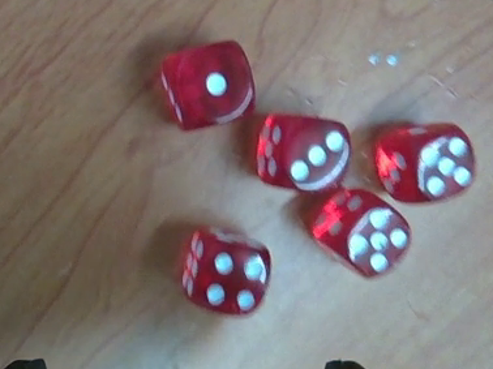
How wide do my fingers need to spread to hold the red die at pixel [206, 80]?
~1.7 cm
